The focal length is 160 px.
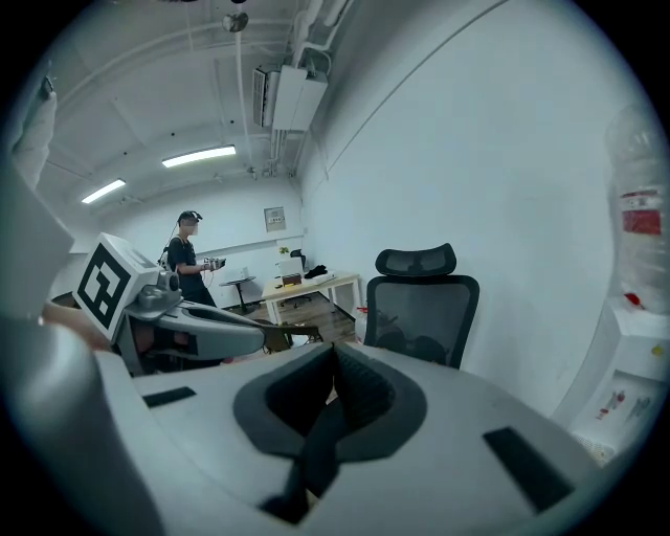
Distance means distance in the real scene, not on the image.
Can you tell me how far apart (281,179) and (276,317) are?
3.23 m

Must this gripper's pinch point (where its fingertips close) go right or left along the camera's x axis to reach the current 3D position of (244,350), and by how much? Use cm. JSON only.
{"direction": "left", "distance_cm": 7.6}

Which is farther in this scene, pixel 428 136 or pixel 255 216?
pixel 255 216

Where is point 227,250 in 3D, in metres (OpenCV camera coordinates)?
(-2.351, -0.334, 3.044)

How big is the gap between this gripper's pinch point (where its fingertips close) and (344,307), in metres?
2.21

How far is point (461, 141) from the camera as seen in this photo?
1.672 ft

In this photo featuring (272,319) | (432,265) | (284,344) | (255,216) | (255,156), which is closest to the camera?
(432,265)

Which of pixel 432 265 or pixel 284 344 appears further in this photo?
pixel 284 344

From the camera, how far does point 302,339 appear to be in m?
1.17

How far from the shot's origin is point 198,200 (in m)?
2.69

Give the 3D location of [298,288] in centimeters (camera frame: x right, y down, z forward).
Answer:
(-33.8, 20.6, 142.1)

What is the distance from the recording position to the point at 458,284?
57.1 centimetres

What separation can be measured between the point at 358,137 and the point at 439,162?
895 millimetres

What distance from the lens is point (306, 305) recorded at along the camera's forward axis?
2971 millimetres

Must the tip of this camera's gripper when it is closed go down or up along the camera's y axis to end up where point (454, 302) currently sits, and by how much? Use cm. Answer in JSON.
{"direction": "down", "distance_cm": 9.7}

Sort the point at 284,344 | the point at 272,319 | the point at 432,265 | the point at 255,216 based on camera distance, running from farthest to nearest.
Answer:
1. the point at 255,216
2. the point at 272,319
3. the point at 284,344
4. the point at 432,265

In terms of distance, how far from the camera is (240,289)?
2.99 meters

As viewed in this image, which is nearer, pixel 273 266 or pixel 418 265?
pixel 418 265

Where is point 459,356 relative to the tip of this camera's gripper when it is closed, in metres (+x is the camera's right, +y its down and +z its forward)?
(0.462, 0.281, 0.340)

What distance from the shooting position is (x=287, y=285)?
1566mm

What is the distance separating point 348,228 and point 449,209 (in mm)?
1142

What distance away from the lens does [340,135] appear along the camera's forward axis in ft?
4.72

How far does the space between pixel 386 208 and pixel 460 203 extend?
557 mm

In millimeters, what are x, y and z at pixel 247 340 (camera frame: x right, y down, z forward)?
(-79, 67, 123)

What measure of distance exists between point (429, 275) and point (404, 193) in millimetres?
629

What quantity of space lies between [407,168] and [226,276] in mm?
3507

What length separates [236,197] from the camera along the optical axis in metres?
3.00
